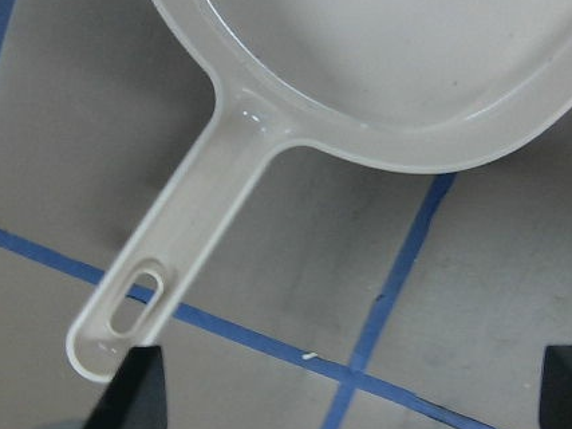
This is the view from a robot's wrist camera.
i need the depth for point (296, 128)
Use mm. Number only. 328
How far off is point (493, 152) from point (476, 345)? Use mm. Number only. 107
Distance of point (476, 345) from the lens? Use mm. Number only. 340
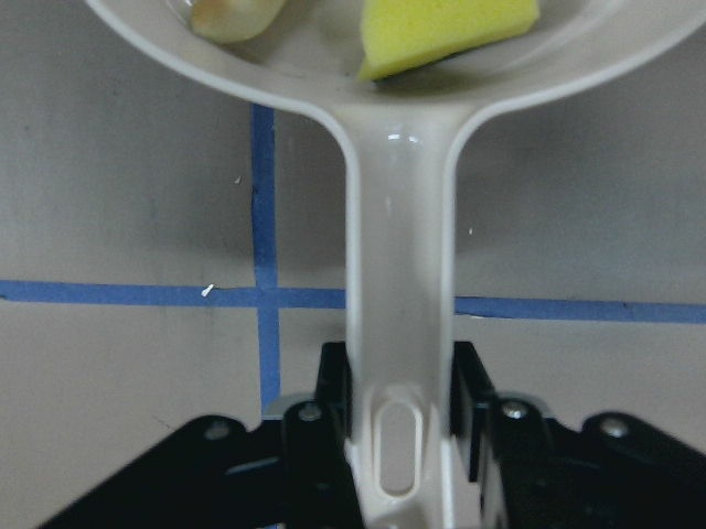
i need the depth for point (491, 403)
Use mm. Number only. 112
How far off is point (77, 331) from point (351, 389)? Use mm. Number only. 165
Distance of point (127, 387) from the lens? Use mm. Number only. 249
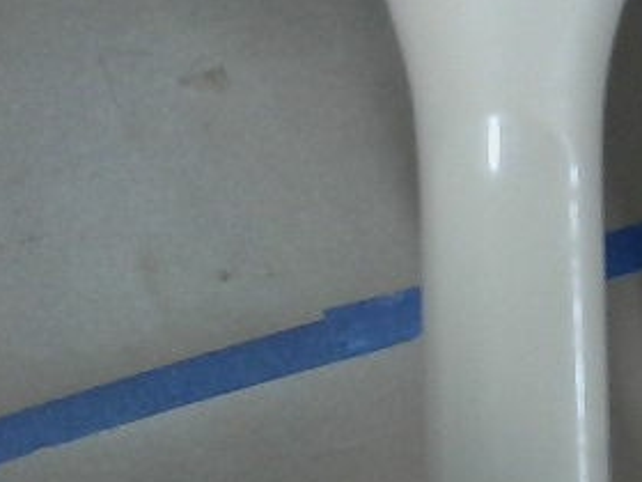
i need the depth for point (342, 193)
Use mm. Number only. 211
How far off is point (551, 49) from point (200, 161)? Use mm. Number only. 103
Distance of point (90, 260) from the lens? Use mm. Number only. 220
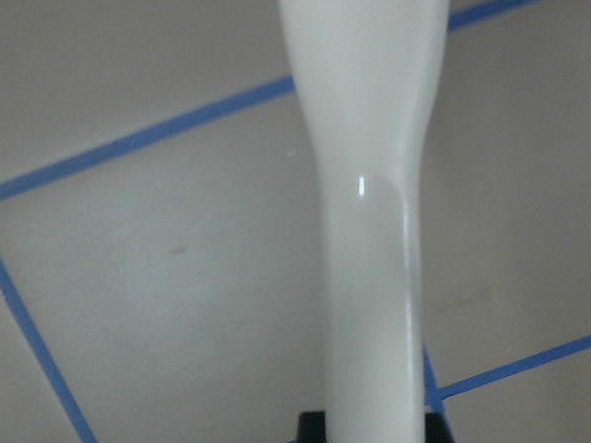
i need the depth for point (112, 110)
Use mm. Number only. 354
How far off is point (330, 210) from point (112, 110)? Use mm. Number only. 259
Distance of point (201, 421) from the lens? Use mm. Number only. 408
